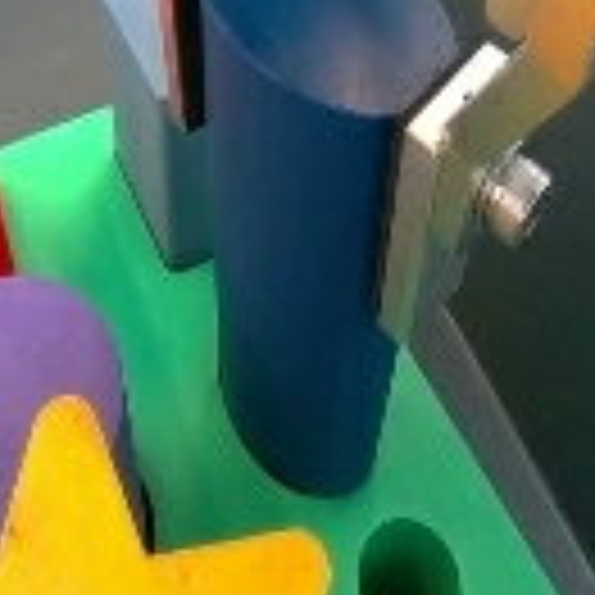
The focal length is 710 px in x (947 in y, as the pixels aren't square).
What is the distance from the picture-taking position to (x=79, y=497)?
0.076 meters

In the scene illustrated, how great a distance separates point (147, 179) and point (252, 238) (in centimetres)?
8.6

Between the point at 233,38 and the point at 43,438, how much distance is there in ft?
0.218

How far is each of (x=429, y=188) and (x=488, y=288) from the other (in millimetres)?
172

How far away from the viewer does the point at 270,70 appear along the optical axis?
4.75 inches

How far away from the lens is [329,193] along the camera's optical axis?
0.127 metres

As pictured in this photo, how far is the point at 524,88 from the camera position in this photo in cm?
10.8

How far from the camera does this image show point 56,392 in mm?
141

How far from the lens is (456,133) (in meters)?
0.111

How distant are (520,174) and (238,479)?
10.6 cm

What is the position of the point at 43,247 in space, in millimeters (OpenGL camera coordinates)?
(-82, 12, -226)

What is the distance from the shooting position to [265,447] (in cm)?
18.7

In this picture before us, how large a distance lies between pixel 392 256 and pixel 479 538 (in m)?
0.085

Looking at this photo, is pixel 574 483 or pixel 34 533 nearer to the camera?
pixel 34 533

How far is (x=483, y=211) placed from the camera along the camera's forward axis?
118 mm

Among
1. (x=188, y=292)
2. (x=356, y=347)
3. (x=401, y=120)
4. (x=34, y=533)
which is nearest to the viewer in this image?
(x=34, y=533)

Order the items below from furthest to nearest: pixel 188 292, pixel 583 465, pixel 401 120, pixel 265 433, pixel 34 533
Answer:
pixel 583 465
pixel 188 292
pixel 265 433
pixel 401 120
pixel 34 533

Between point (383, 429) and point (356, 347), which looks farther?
point (383, 429)

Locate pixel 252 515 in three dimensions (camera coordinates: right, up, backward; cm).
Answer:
(-1.2, -4.4, -18.8)

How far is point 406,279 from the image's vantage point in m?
0.130

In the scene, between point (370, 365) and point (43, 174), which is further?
point (43, 174)

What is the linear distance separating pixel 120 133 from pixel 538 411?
16.4 centimetres

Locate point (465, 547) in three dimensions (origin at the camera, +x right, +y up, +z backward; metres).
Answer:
(0.044, -0.050, -0.187)
